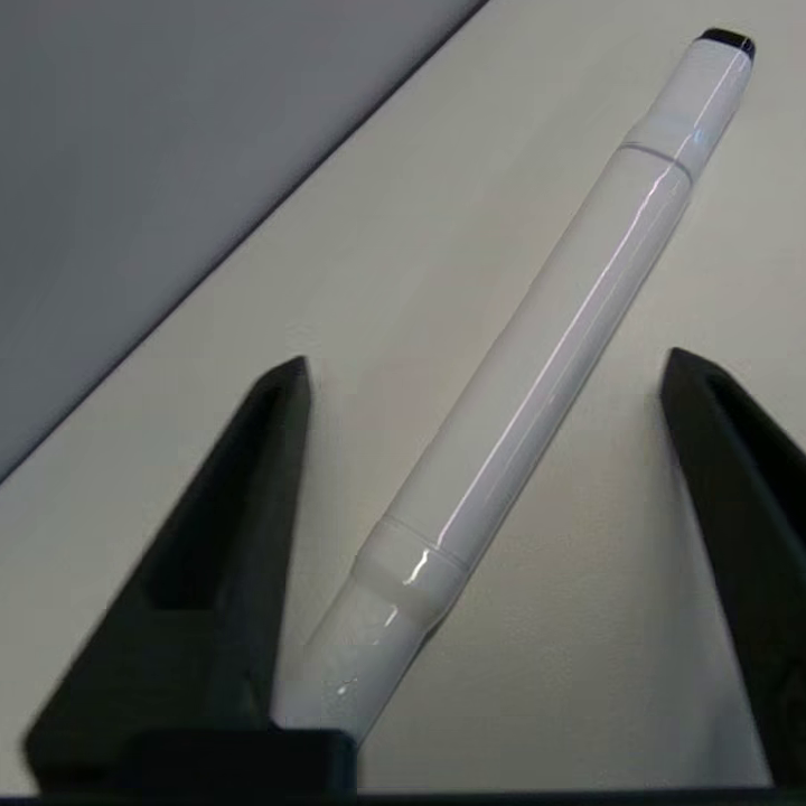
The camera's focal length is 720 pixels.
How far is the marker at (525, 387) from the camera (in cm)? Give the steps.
Actual size ≈ 1.7 cm
Endpoints: (481, 361), (567, 413)
Apparent size = sqrt((567 - 481)^2 + (413 - 361)^2) = 100 px
Distance from the camera = focal length * actual size / apparent size = 720 * 1.7 / 100 = 12.2 cm
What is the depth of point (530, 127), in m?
0.158
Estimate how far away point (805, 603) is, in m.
0.081
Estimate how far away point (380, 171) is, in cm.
15.5
